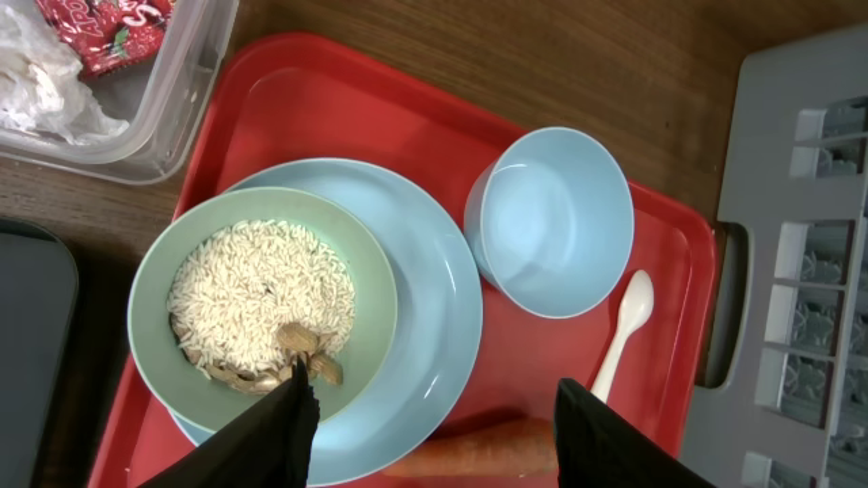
1. how far away is the white tissue from the gripper's fingertips in x, y and z? use millimetres and camera axes x right, y down, z forward, measuring from the fingertips.
(-165, -95, 93)
